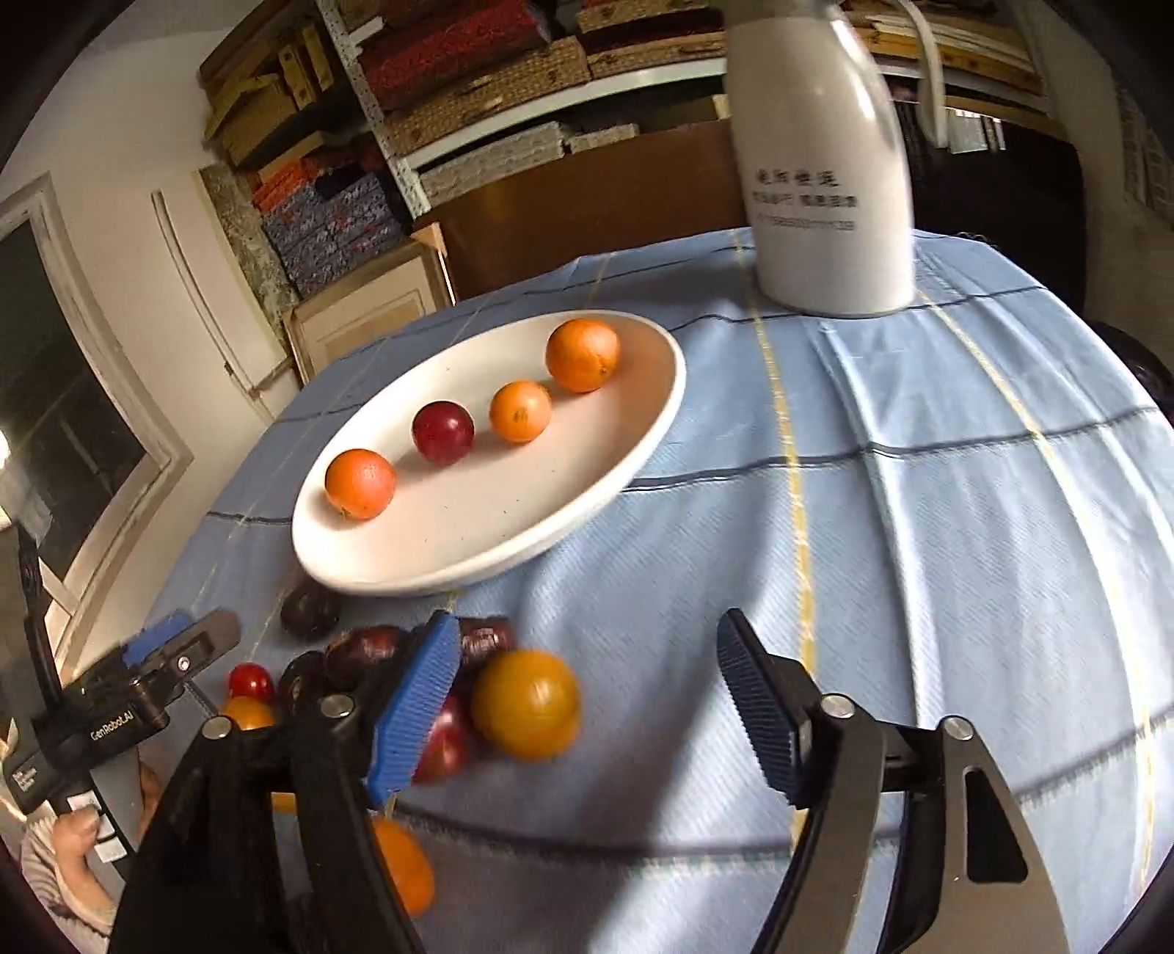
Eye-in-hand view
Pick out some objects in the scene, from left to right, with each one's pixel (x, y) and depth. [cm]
1. orange fruit: [249, 712]; 15.6 cm
2. red cherry tomato: [250, 679]; 17.9 cm
3. dark brown date: [303, 682]; 16.9 cm
4. dark brown date: [311, 610]; 20.5 cm
5. dark brown date: [348, 657]; 14.5 cm
6. orange fruit: [360, 483]; 23.1 cm
7. red cherry tomato: [442, 431]; 25.3 cm
8. red cherry tomato: [448, 747]; 12.8 cm
9. dark brown date: [481, 638]; 15.0 cm
10. white oval plate: [500, 507]; 23.5 cm
11. orange fruit: [519, 412]; 23.7 cm
12. orange fruit: [525, 703]; 12.6 cm
13. orange fruit: [582, 354]; 25.7 cm
14. brown wooden chair: [643, 189]; 87.7 cm

